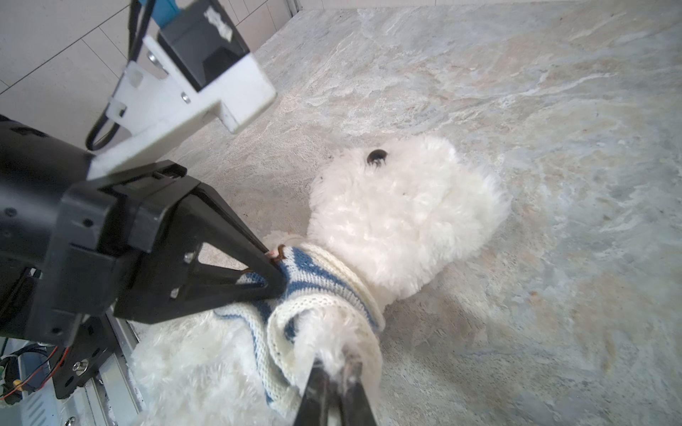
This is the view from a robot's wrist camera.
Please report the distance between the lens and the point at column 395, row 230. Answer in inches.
5.8 in
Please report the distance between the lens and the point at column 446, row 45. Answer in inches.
15.3 in
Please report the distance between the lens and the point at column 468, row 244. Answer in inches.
6.2 in
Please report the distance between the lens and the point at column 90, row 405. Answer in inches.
10.2 in
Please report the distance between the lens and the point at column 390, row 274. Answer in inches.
5.9 in
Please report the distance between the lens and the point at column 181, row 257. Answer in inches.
4.8 in
